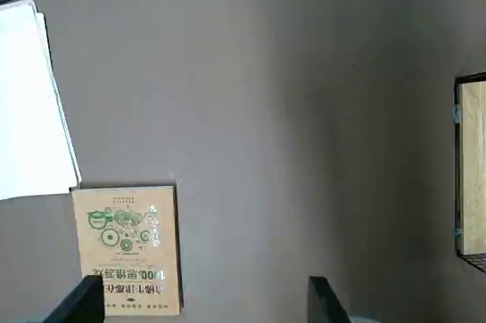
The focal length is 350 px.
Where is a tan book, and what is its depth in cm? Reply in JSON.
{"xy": [127, 227], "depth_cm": 59.0}
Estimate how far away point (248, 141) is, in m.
0.574
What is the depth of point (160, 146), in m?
0.581
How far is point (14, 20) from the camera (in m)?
0.560
